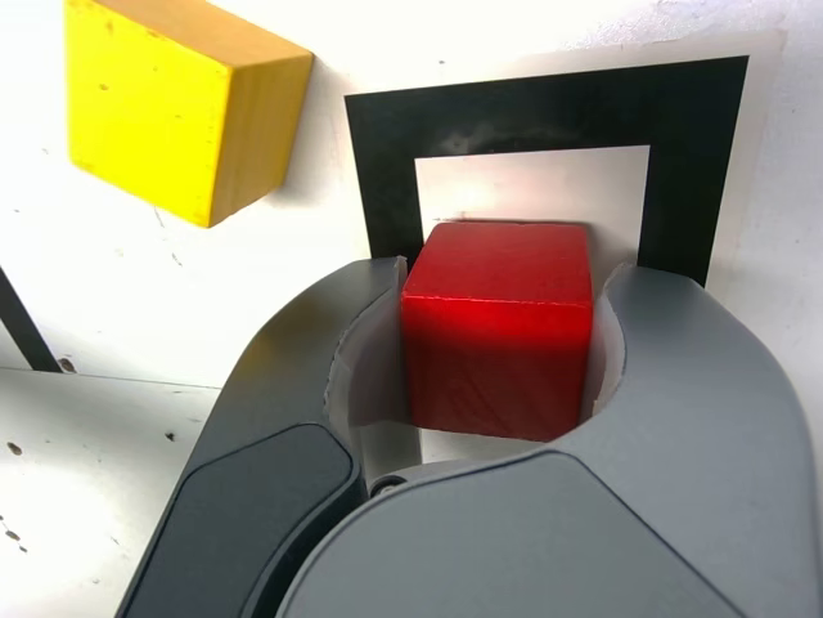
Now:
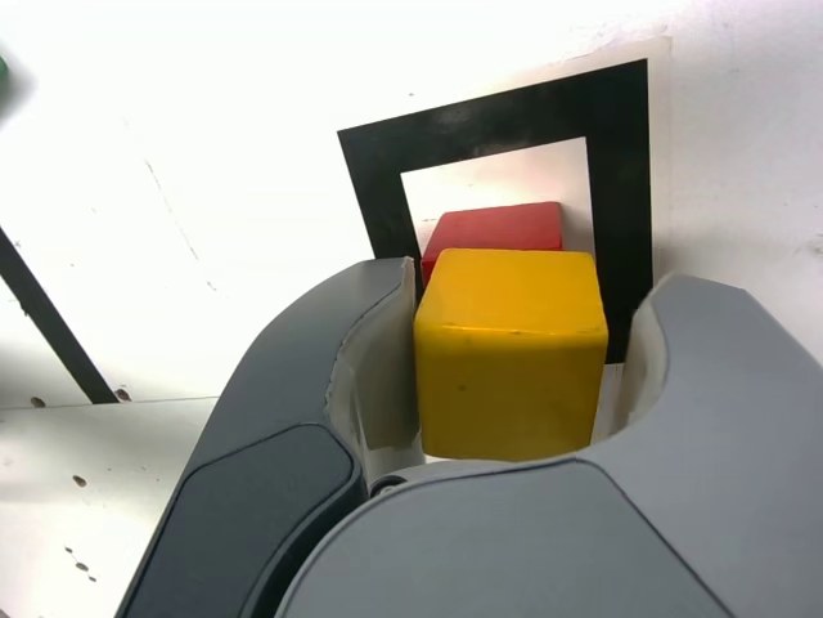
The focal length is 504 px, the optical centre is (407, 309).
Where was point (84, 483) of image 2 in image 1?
[19, 452]
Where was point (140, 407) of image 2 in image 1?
[85, 381]
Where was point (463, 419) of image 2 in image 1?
hidden
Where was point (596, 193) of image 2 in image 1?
[649, 217]
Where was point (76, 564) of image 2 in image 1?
[6, 532]
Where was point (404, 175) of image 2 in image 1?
[419, 162]
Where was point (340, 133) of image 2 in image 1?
[347, 98]
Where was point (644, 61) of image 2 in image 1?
[745, 58]
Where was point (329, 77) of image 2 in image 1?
[343, 26]
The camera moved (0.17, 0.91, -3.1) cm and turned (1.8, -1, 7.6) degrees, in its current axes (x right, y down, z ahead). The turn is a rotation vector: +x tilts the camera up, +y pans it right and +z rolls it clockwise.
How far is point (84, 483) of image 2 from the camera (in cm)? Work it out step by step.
Same point in image 1: (19, 452)
Lens distortion: small
Without the rotation = (19, 452) rotated by (-1.8, 1, -7.6) degrees = (52, 517)
Disparity in y = 517 - 483 = 34 px
Pixels from centre = 517 - 309 = 208 px
Depth = (focal length · move down - pixels from centre · move ahead) / disparity = (504 · 0.91 - 208 · (-3.1)) / 34 = (458.64 - (-644.8)) / 34 = 1103.44 / 34 = 32.5 cm
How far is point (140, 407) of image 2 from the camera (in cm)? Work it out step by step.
Same point in image 1: (85, 381)
Lens distortion: small
Without the rotation = (85, 381) rotated by (-1.8, 1, -7.6) degrees = (109, 438)
Disparity in x = 109 - 140 = -31 px
Pixels from centre = 109 - 407 = -298 px
Depth = (focal length · move right - pixels from centre · move ahead) / disparity = (504 · 0.17 - (-298) · (-3.1)) / (-31) = (85.68 - 923.8) / (-31) = -838.12 / (-31) = 27.0 cm
